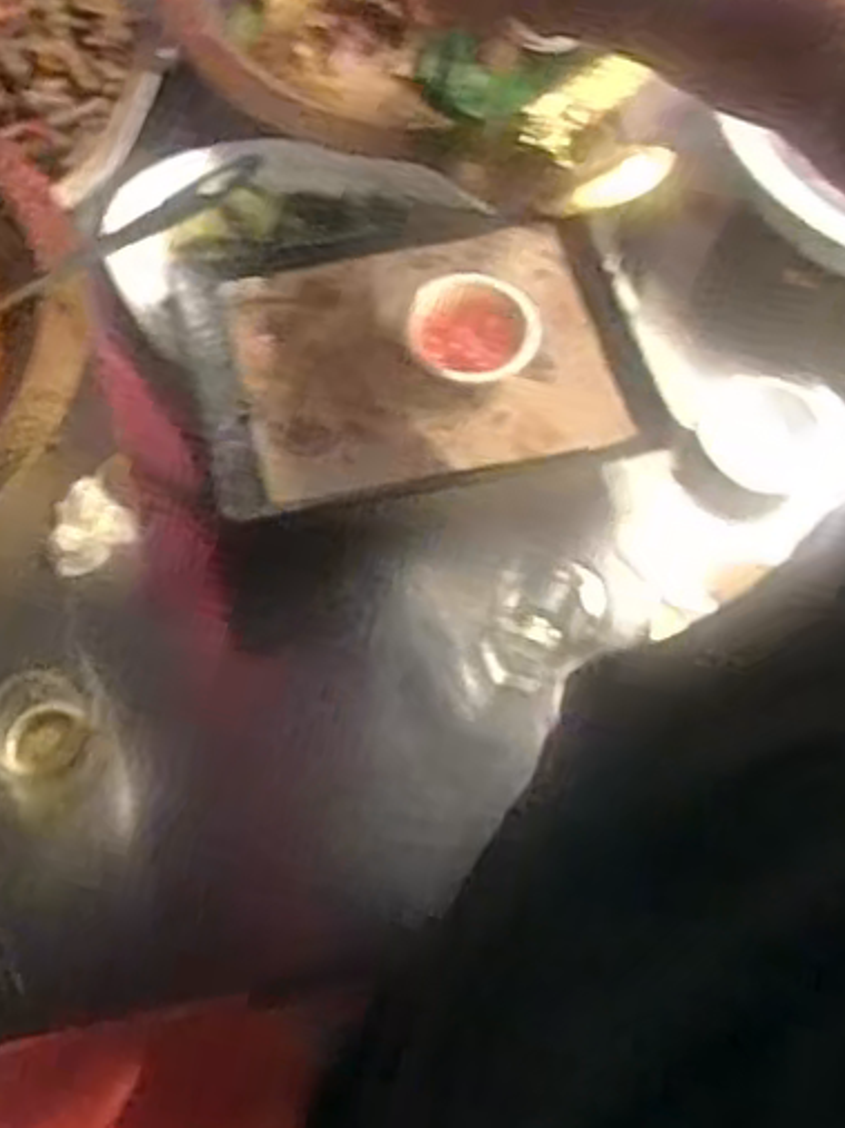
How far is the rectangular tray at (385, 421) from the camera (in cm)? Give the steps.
Edges: (192, 394), (626, 317)
Actual size ≈ 24.9 cm
Size in pixels = √((626 - 192)² + (394 - 317)²) = 441 px
Focal length ≈ 1360 px
Depth = focal length · actual size / size in pixels = 1360 · 24.9 / 441 = 76.8 cm
